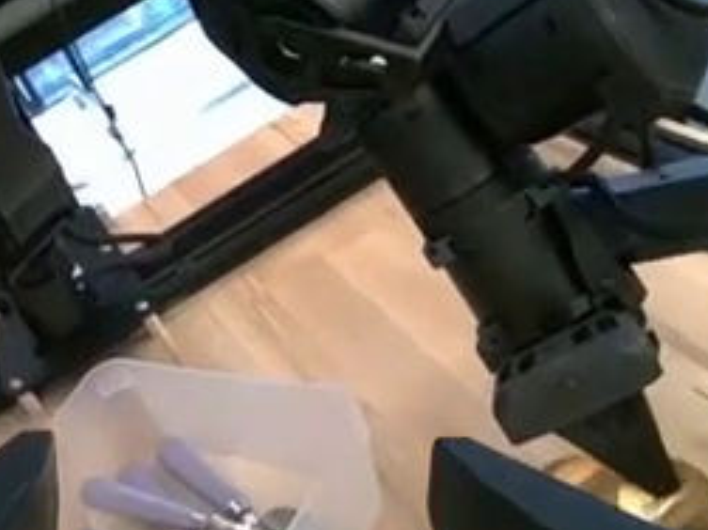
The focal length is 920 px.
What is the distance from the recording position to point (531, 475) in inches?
3.79

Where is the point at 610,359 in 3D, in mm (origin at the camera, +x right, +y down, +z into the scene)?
(85, 33, 331)

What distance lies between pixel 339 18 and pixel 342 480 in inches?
8.26

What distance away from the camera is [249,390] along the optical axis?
1.608 ft

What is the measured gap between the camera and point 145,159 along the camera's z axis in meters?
2.809

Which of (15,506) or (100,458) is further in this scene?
(100,458)

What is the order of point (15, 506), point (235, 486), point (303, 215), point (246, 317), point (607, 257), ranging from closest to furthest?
point (15, 506)
point (607, 257)
point (235, 486)
point (246, 317)
point (303, 215)

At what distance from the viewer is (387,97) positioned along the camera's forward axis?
358 millimetres

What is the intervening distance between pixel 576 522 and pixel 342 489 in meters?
0.358

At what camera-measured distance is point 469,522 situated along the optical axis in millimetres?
97

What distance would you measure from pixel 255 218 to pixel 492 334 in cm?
34.7

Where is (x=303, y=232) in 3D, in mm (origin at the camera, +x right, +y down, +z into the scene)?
(-41, -24, 692)

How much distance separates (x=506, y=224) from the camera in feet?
1.217

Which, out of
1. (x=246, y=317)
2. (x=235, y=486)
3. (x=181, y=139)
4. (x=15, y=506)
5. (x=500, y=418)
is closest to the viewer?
(x=15, y=506)

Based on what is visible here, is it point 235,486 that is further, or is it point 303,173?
point 303,173

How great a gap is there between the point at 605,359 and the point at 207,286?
398mm

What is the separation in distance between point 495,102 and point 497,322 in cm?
9.1

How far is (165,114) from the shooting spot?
2.994 metres

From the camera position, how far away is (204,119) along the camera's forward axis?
9.455 feet

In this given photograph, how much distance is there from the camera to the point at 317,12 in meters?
0.353

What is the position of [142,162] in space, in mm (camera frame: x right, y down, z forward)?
(-661, -321, 2791)

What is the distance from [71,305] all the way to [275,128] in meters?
0.268

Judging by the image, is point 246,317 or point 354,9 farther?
point 246,317
